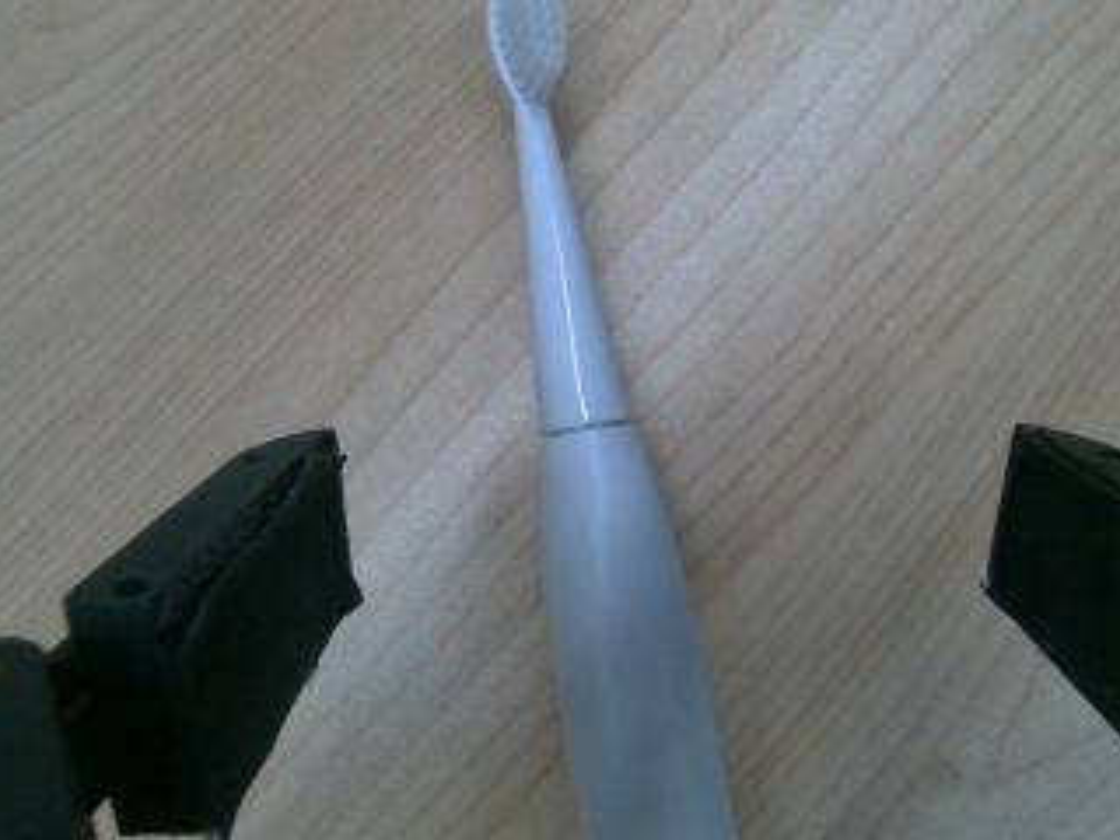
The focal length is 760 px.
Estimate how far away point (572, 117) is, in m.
0.146
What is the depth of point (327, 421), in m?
0.146
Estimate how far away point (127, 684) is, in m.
0.060
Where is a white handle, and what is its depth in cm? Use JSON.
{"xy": [628, 652], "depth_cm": 11.7}
